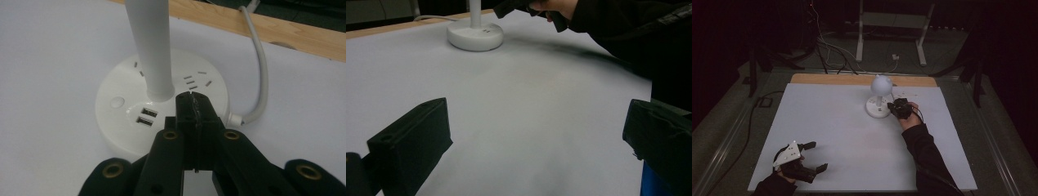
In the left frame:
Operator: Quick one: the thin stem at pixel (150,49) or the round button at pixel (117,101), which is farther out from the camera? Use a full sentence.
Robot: Given the round button at pixel (117,101) and the thin stem at pixel (150,49), the farther one from the lens is the round button.
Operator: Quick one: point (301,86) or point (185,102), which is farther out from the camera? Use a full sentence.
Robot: Given point (185,102) and point (301,86), the farther one from the lens is point (301,86).
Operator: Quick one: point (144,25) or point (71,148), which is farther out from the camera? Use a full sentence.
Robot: Given point (71,148) and point (144,25), the farther one from the lens is point (71,148).
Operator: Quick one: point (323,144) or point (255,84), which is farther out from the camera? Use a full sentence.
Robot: Given point (255,84) and point (323,144), the farther one from the lens is point (255,84).
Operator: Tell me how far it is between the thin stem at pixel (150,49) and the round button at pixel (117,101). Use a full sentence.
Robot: The round button at pixel (117,101) lies at a distance from the thin stem at pixel (150,49) of about 64 mm.
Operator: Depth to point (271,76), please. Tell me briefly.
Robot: Looking through the camera, point (271,76) is about 198 mm away.
